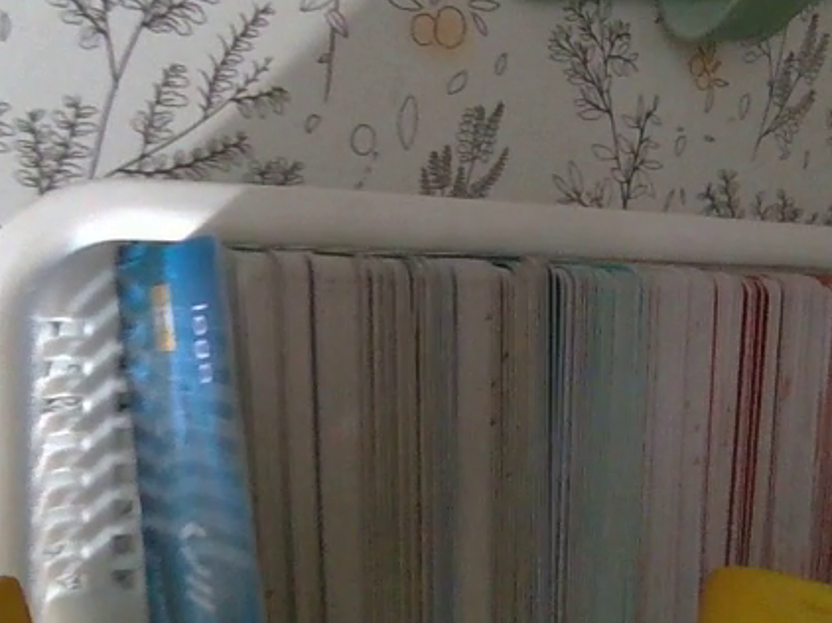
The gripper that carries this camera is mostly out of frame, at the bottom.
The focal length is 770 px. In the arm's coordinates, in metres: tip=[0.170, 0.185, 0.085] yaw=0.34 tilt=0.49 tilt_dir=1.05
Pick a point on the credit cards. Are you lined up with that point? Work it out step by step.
Credit cards: at (194, 495)
Spot straight below the gripper: (316, 552)
Offset right in the image ≈ -0.015 m
Offset up in the image ≈ 0.006 m
Image right, in the arm's axes = (cos(yaw), sin(yaw)) = (cos(0.34), sin(0.34)) = (0.943, 0.333)
Image up, in the arm's axes = (-sin(yaw), cos(yaw)) = (-0.333, 0.943)
Move = offset right × image right + offset up × image up = -0.015 × (0.943, 0.333) + 0.006 × (-0.333, 0.943) = (-0.016, 0.001) m
Goal = tip + move = (0.170, 0.185) + (-0.016, 0.001) = (0.154, 0.186) m
Length of the move = √((-0.016)² + 0.001²) = 0.016 m
Lined up (within 0.02 m)? 0.016 < 0.02, so yes
